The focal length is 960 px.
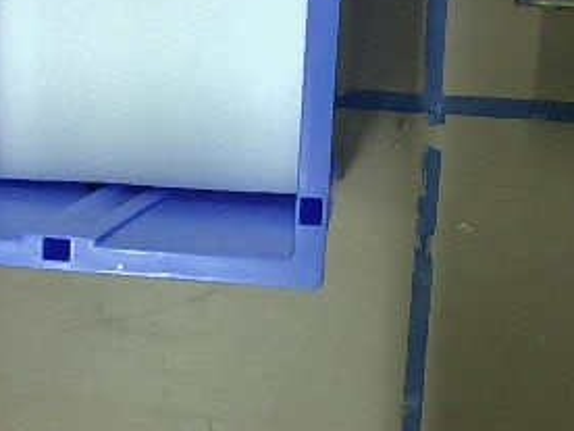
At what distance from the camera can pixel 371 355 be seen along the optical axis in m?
0.502

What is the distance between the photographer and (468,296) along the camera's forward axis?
1.615 ft

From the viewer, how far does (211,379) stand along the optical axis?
1.681ft

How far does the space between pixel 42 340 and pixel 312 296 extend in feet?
0.481

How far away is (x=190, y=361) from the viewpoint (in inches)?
20.15

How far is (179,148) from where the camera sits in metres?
0.460

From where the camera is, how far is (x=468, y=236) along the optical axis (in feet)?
1.599

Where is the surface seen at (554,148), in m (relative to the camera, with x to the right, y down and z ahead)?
(0.133, -0.033, 0.477)

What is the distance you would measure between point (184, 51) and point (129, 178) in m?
0.066

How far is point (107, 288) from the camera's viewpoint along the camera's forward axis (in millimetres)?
510

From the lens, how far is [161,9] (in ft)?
1.485

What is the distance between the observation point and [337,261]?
0.496 m

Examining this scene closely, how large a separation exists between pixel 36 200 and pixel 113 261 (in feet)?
0.324

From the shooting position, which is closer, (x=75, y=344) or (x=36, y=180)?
(x=36, y=180)

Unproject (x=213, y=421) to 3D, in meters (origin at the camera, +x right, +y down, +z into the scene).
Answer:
(-0.039, 0.109, 0.516)

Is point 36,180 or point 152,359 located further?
point 152,359

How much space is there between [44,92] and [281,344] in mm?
175

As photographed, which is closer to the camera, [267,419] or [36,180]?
[36,180]

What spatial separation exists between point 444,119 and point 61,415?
0.256 metres

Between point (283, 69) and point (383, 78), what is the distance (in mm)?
58

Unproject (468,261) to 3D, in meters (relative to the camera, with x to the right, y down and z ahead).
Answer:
(0.093, 0.023, 0.489)
